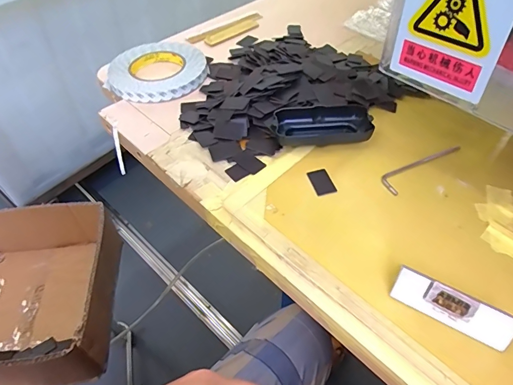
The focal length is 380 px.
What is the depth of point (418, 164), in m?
0.43
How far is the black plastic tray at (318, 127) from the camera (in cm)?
46.2
